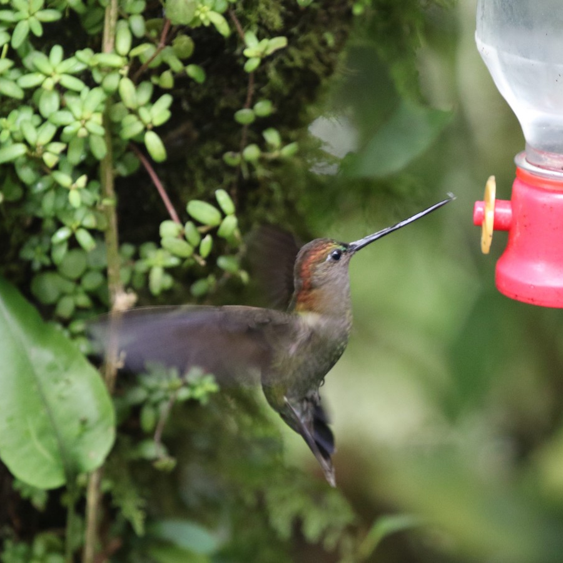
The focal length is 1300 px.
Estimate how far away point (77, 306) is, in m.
0.452
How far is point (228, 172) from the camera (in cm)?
45.6
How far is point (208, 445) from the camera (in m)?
0.519
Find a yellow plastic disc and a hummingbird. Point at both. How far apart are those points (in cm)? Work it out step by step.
Yellow plastic disc: at (488, 214), depth ~ 40.9 cm
Hummingbird: at (260, 338), depth ~ 39.6 cm
Offset in the image plane ~ 8.0 cm
Depth offset = 40.9 - 39.6 = 1.3 cm
Distance = sqrt(offset in the image plane**2 + depth offset**2) = sqrt(8.0**2 + 1.3**2) = 8.1 cm
